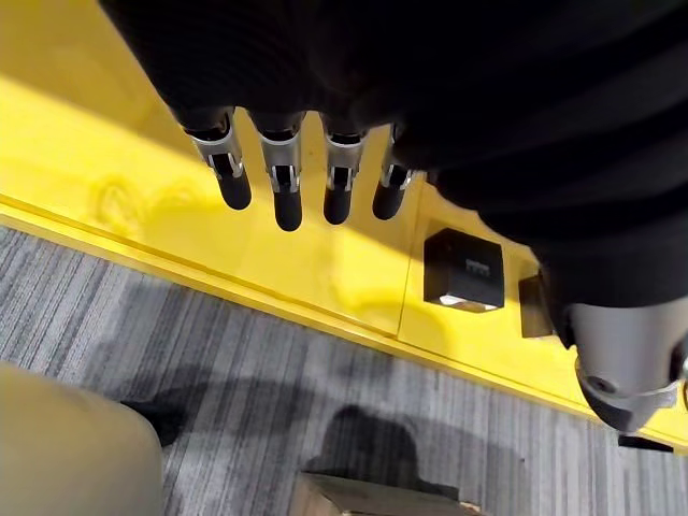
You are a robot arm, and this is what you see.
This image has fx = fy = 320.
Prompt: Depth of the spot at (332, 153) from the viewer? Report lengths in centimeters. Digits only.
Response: 15.1

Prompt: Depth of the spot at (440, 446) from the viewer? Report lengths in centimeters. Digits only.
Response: 63.3

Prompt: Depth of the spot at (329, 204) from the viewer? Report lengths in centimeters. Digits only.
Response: 19.6

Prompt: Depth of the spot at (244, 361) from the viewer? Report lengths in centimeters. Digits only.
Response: 54.1

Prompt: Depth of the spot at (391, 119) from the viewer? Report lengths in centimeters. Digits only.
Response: 7.5

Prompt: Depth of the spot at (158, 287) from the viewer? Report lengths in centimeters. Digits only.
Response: 52.3

